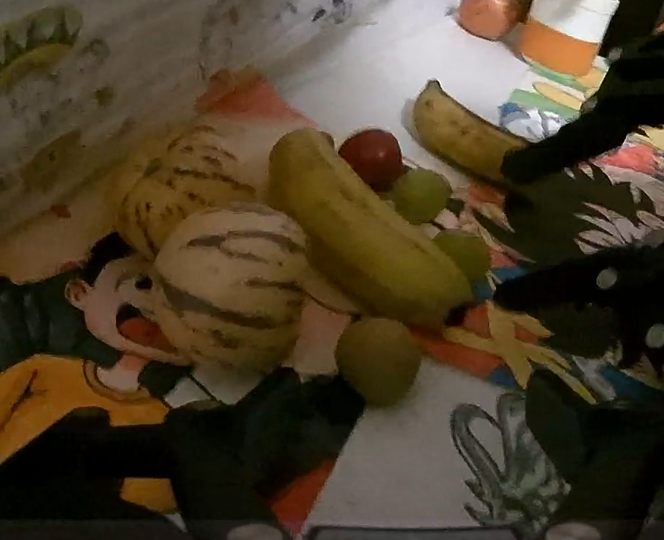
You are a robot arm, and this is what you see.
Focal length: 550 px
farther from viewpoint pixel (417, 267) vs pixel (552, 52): Pixel (552, 52).
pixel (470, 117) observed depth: 29 centimetres.
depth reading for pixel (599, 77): 49 centimetres.
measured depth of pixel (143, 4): 17 centimetres.
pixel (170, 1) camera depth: 18 centimetres.
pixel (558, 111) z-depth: 39 centimetres.
